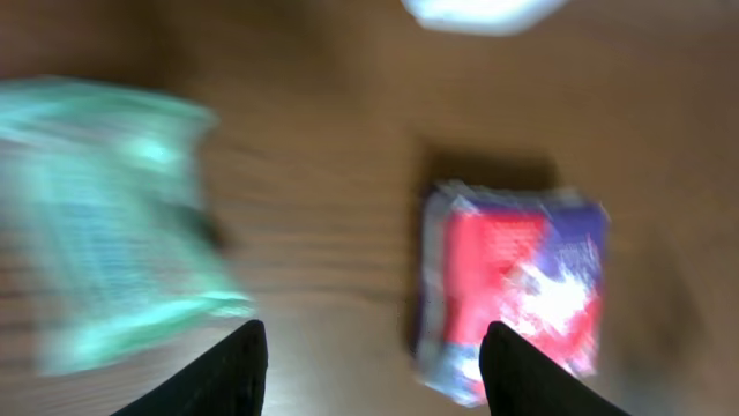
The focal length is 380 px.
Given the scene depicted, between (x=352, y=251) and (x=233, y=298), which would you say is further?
(x=352, y=251)

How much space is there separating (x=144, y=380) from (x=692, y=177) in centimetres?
50.9

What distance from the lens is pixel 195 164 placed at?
0.199 m

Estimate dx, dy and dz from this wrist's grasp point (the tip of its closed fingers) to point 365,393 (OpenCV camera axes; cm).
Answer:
(-0.5, 9.2, 16.0)

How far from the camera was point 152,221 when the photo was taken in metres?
0.194

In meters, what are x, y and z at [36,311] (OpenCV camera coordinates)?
(-0.162, 0.049, 0.178)

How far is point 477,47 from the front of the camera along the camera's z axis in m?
0.264

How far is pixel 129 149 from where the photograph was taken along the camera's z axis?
187 millimetres

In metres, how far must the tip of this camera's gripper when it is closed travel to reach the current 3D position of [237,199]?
0.142

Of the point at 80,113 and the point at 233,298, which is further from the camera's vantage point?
the point at 233,298

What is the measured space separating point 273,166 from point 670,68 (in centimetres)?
38.6

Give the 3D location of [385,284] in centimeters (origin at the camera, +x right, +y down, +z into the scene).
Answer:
(0.8, 5.1, 25.3)

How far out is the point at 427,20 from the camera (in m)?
0.246

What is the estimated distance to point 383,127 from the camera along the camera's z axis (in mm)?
241

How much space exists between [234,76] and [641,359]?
0.455 m

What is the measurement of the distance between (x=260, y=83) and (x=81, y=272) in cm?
13.2

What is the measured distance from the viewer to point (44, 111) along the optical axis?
172 mm

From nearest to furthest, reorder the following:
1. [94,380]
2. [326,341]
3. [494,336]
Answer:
[494,336], [94,380], [326,341]

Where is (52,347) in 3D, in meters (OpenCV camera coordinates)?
(-0.158, 0.068, 0.182)

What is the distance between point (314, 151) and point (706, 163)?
1.399 feet

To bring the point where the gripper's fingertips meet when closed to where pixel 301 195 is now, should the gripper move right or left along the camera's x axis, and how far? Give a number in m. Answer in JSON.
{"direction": "left", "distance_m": 0.042}

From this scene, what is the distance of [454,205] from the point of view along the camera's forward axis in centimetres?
23.0

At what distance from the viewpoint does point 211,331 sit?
8.32 inches

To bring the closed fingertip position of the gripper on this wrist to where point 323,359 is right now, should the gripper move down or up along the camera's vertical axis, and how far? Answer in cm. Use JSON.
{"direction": "down", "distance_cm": 6.3}

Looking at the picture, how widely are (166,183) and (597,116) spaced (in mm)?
333

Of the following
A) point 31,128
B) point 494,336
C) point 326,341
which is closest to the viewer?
point 494,336

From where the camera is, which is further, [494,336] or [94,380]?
[94,380]
